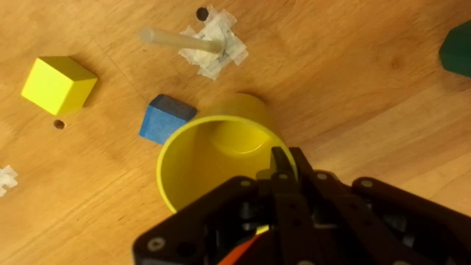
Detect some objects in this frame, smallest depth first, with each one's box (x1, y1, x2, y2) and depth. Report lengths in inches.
yellow block: [21, 56, 98, 115]; 7.7 in
blue block: [139, 94, 196, 144]; 8.0 in

